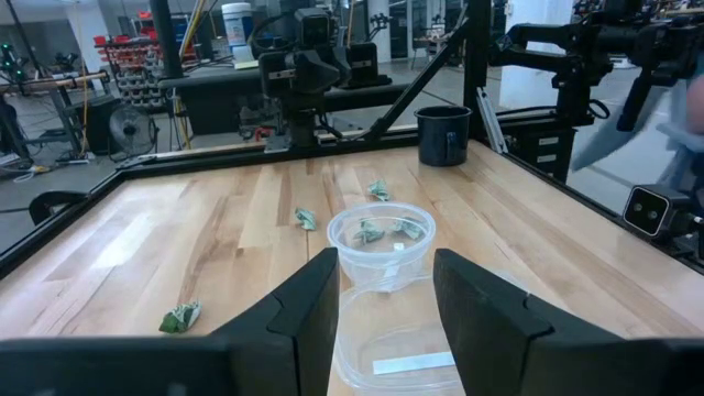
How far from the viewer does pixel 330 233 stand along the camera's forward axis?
39.6 cm

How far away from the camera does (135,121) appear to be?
3.21 meters

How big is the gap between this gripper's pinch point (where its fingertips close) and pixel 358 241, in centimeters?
29.7

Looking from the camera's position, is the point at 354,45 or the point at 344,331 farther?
the point at 354,45

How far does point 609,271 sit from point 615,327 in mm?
82

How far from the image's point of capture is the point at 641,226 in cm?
39.4

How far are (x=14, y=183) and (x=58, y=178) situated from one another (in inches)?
13.73

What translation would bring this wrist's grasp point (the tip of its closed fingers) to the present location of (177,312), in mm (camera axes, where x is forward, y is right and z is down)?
(219, -175, 84)

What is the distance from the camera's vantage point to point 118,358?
0.115 feet

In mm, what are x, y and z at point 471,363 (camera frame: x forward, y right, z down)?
(80, 26, 37)

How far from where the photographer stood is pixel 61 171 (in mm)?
3059

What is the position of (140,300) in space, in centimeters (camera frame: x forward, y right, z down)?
(36.6, -22.3, 10.2)

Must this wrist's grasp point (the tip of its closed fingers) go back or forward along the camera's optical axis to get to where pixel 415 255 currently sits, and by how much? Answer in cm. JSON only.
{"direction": "forward", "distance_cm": 22.9}

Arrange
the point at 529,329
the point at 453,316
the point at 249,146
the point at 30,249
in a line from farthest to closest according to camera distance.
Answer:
the point at 249,146 > the point at 30,249 > the point at 453,316 > the point at 529,329

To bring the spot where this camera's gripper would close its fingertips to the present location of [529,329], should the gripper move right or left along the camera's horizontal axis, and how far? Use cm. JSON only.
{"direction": "right", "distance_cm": 2.0}

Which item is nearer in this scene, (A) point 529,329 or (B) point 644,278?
(A) point 529,329

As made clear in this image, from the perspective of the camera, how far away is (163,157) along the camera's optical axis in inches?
29.11

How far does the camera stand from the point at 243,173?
0.68 meters

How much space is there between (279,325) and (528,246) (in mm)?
397

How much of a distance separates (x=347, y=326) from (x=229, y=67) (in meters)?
1.02

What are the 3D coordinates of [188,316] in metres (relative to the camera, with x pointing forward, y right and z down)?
(0.332, -0.156, 0.107)

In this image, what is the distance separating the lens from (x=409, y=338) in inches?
11.72

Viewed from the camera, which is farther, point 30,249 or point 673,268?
point 30,249

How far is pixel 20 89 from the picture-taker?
328.9 centimetres

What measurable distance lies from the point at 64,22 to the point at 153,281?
4.33 meters

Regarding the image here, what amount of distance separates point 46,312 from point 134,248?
118 millimetres

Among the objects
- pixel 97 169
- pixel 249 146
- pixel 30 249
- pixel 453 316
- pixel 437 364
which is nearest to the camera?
pixel 453 316
